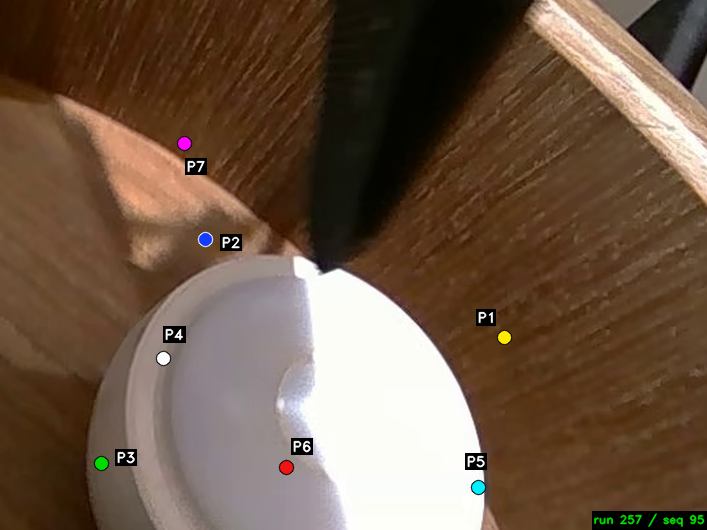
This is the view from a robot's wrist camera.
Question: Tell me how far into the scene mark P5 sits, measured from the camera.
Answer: 17.6 cm

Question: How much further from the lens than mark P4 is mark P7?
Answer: 8.7 cm

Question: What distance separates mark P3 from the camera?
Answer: 15.7 cm

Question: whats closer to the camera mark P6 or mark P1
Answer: mark P6

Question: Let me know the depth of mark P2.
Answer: 23.6 cm

